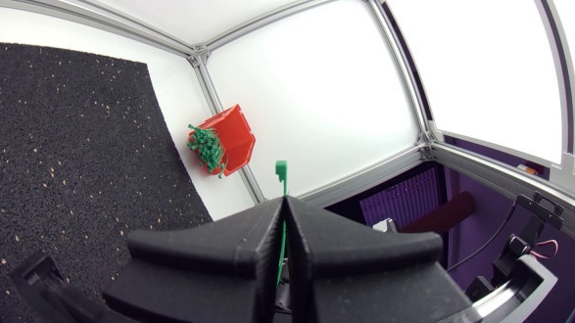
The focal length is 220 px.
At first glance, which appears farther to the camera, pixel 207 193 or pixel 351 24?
pixel 351 24

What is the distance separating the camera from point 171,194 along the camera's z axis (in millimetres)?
396

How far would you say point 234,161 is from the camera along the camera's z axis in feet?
2.074

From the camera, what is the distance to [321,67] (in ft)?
2.552

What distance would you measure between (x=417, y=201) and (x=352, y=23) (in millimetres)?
2723

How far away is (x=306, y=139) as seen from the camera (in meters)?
0.854

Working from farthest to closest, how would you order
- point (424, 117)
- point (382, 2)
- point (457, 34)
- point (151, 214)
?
point (424, 117) → point (382, 2) → point (457, 34) → point (151, 214)

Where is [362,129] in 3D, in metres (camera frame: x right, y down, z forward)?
(0.298, -0.122, 0.834)

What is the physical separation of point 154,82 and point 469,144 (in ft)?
9.191

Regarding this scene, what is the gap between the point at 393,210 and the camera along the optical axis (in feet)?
8.939

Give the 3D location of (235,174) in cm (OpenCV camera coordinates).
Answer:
(-19.4, 5.1, 81.8)

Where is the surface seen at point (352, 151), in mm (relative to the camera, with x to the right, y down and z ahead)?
(258, -38, 859)

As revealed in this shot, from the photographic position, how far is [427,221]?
2.181 metres

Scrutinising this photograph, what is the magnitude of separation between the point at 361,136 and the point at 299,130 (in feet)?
0.823

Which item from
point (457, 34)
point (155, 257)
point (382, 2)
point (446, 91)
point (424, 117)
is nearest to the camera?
point (155, 257)

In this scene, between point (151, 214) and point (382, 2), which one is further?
point (382, 2)

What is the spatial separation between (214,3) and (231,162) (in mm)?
483

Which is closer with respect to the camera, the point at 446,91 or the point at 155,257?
the point at 155,257

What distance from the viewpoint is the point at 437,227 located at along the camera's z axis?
210.2cm

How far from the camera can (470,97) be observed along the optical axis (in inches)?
18.48

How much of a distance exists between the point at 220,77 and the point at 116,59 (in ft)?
1.680

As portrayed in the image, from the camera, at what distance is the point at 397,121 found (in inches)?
32.22

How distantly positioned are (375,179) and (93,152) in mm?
891
